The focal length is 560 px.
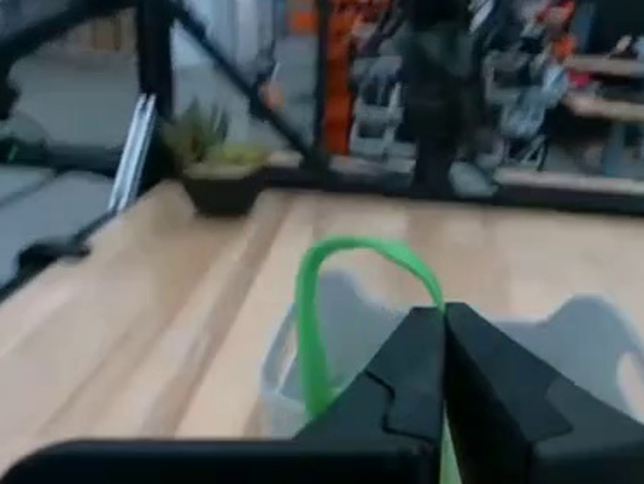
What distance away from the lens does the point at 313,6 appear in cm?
248.0

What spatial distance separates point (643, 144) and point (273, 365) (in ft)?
12.305

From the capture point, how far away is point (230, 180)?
60.6 centimetres

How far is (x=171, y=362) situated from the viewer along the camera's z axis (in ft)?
1.305

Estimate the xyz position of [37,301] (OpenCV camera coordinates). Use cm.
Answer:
(-22.2, 4.6, 46.6)

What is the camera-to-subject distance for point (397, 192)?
71.9 centimetres

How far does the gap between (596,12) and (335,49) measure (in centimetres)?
212.3

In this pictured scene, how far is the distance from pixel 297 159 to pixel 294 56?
2118 millimetres

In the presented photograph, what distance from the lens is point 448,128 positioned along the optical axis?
684 mm

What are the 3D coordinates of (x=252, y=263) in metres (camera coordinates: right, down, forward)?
(-0.063, 0.020, 0.541)

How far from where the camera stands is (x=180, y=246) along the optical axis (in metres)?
0.568

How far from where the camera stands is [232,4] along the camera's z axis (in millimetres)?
4616

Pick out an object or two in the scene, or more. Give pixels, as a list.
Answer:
- light-green rubber band (309, 317)

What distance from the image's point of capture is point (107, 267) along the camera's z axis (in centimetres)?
52.5

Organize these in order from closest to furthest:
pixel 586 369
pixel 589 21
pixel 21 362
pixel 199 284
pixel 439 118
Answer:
pixel 586 369
pixel 21 362
pixel 199 284
pixel 439 118
pixel 589 21

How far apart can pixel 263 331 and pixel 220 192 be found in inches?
8.81

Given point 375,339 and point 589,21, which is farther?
point 589,21

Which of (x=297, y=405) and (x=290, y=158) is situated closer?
(x=297, y=405)
